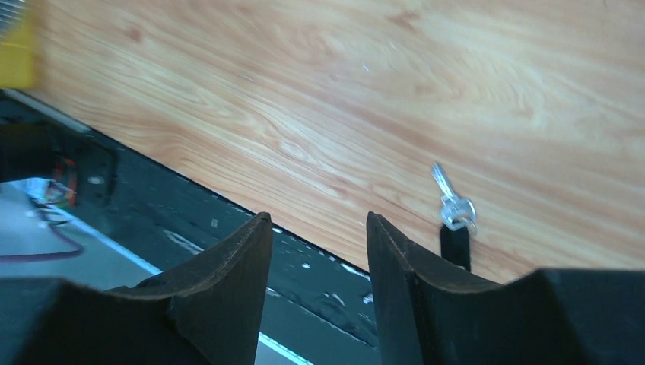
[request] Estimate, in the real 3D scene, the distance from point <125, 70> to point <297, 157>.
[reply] 21.1cm
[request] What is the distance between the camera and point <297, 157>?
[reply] 29.2cm
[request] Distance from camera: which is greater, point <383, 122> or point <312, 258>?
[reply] point <312, 258>
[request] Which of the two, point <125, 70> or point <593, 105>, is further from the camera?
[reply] point <125, 70>
